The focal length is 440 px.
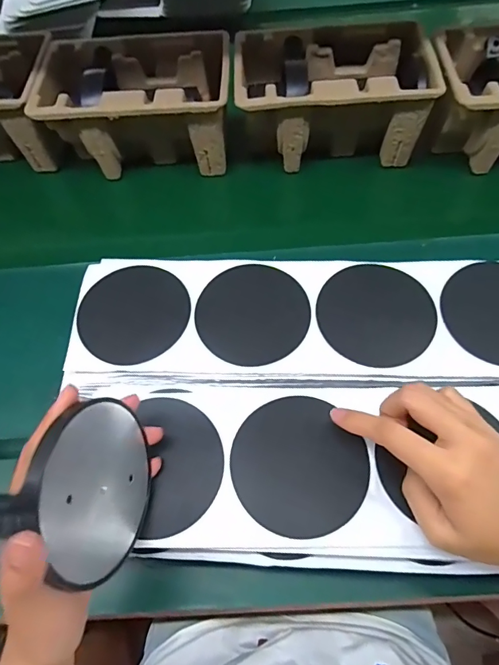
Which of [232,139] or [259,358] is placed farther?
[232,139]

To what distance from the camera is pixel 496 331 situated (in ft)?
1.15

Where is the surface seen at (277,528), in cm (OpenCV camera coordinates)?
(1.9, 13.0, 29.1)

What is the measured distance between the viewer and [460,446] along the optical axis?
0.805ft

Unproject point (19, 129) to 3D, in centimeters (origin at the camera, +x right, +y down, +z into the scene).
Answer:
(-27.9, -24.7, 53.3)

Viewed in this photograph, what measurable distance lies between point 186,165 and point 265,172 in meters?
0.11

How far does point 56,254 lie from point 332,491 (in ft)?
1.74

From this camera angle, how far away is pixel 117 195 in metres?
0.61

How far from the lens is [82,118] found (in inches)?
19.63

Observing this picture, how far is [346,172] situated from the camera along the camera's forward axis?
598 mm

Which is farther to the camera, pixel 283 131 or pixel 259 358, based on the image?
pixel 283 131

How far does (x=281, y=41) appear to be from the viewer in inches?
20.93

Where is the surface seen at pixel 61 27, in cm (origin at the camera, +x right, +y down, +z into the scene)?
(-28.2, -45.8, 65.8)

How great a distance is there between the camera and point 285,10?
0.75 metres

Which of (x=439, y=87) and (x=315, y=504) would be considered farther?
(x=439, y=87)

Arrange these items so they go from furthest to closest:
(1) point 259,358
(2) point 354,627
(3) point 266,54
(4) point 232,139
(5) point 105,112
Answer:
1. (4) point 232,139
2. (3) point 266,54
3. (5) point 105,112
4. (2) point 354,627
5. (1) point 259,358

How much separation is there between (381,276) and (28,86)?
0.46 m

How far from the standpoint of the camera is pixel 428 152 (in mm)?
571

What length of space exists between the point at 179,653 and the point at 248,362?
31.4cm

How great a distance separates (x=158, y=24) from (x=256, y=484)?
2.580 ft

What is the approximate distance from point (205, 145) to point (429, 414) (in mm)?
420

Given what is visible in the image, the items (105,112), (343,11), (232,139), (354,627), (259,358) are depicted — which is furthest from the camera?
(343,11)

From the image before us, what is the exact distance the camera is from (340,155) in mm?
572
